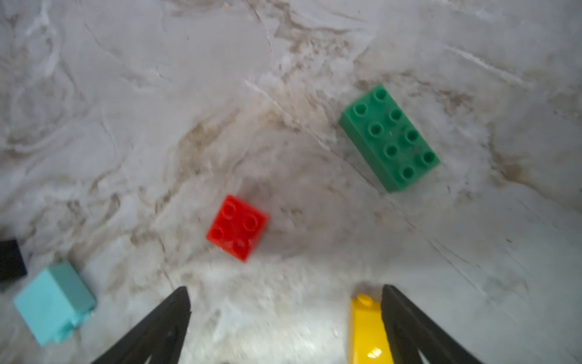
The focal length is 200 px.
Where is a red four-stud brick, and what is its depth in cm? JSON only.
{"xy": [238, 227], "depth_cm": 13.5}
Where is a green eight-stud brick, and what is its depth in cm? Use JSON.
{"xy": [390, 137], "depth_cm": 13.5}
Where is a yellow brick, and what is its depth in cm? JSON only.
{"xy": [367, 328], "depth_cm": 12.7}
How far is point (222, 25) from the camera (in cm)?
17.5
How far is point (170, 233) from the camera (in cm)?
15.8
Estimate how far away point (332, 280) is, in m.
0.146
